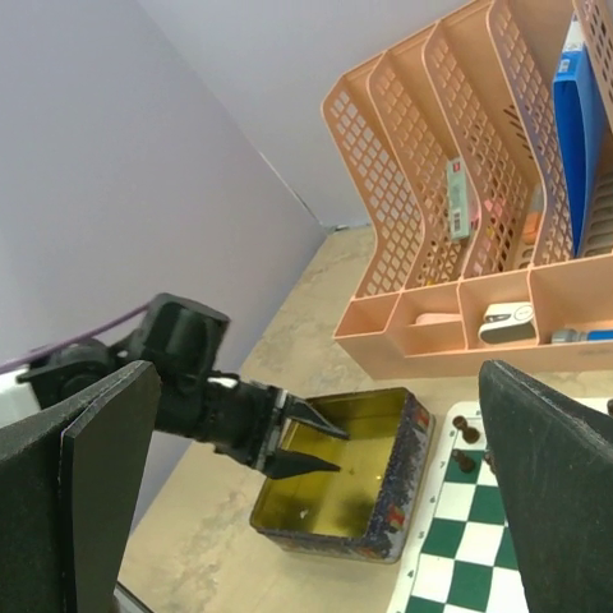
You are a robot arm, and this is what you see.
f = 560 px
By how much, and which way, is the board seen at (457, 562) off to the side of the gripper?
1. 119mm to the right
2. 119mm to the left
1

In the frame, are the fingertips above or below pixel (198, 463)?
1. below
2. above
2

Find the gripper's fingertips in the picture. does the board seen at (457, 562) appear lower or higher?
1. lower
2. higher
1

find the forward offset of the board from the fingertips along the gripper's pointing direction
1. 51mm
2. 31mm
1

